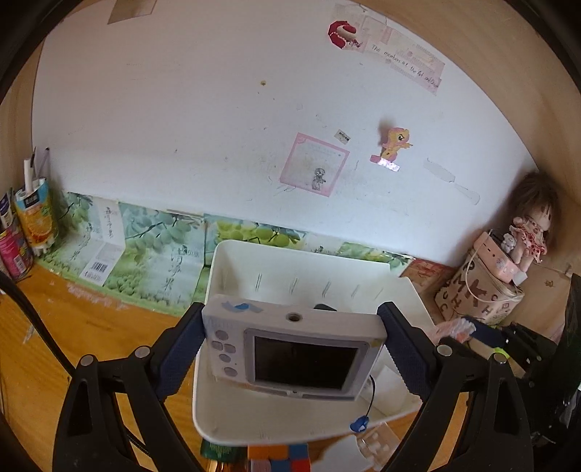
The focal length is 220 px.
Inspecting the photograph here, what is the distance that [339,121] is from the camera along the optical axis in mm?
238

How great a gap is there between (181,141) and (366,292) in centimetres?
38.7

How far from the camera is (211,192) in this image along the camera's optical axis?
28.2cm

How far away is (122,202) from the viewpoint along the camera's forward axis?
10.65 inches

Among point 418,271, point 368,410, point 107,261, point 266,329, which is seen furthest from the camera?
point 418,271

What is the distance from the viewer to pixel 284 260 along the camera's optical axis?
319 millimetres

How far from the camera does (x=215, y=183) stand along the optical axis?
275 mm

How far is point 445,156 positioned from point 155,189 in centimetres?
43.3

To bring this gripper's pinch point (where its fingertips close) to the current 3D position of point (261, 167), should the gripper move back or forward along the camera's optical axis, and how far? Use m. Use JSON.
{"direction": "forward", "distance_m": 0.139}

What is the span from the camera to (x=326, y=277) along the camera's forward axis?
1.158 feet

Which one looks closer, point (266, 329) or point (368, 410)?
point (266, 329)

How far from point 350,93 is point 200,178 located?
0.218 meters

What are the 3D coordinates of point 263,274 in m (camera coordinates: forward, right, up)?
(0.333, -0.042, -0.047)

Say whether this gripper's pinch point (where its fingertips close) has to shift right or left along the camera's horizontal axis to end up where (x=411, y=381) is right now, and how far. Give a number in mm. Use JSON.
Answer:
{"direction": "right", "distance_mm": 47}

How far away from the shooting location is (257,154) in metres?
0.259

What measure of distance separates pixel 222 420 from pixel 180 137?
33.8 cm

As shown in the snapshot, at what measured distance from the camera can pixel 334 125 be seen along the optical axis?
0.791 feet

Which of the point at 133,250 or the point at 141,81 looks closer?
the point at 141,81

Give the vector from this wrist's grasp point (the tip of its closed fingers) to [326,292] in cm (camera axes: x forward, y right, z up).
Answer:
(24.4, 6.2, -5.1)

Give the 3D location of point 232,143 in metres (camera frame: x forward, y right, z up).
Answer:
(0.248, -0.071, 0.121)

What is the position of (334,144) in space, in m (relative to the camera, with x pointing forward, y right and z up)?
(0.257, 0.055, 0.123)

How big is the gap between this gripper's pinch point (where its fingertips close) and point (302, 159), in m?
0.195

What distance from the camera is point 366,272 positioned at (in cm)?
36.0

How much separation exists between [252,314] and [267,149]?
0.217m

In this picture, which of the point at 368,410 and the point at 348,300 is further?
the point at 348,300

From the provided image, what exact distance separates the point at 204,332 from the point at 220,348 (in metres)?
0.011

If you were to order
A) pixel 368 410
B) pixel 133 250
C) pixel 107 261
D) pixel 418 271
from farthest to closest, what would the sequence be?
pixel 418 271 → pixel 133 250 → pixel 107 261 → pixel 368 410
